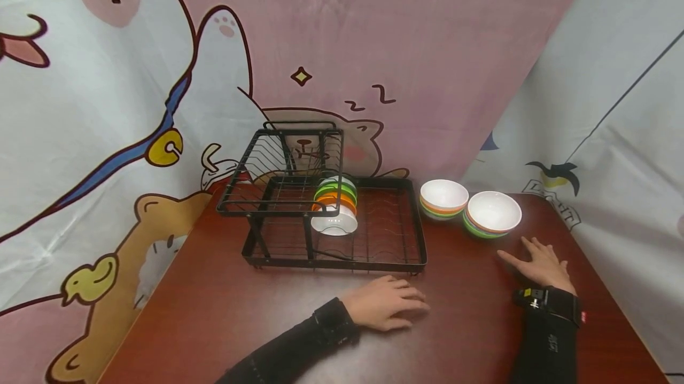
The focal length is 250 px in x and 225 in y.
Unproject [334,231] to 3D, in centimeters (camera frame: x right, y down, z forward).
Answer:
(-2.3, 10.9, 63.7)

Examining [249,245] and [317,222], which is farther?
[317,222]

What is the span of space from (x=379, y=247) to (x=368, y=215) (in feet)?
0.358

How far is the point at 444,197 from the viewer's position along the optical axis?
621mm

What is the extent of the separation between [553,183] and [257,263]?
0.793 metres

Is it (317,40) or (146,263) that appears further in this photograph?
(146,263)

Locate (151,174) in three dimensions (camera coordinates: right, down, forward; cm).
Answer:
(-40.9, -4.5, 52.8)

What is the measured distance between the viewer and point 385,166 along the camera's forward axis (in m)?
0.689

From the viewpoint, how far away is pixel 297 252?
0.619 meters

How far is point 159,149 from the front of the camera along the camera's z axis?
1.704ft

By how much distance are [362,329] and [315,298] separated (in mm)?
120

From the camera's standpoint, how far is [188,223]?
672 millimetres

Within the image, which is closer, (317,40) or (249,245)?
(317,40)

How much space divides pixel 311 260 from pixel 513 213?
48.0 cm

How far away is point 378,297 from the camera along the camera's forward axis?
0.440 m

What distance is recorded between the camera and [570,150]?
0.573 meters

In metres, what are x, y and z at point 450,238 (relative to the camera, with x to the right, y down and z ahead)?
(0.289, 0.137, 0.666)

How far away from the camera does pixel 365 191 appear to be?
0.751 m

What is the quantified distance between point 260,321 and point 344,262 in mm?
217

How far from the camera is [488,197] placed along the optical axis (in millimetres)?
584

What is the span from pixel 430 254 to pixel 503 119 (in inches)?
15.24
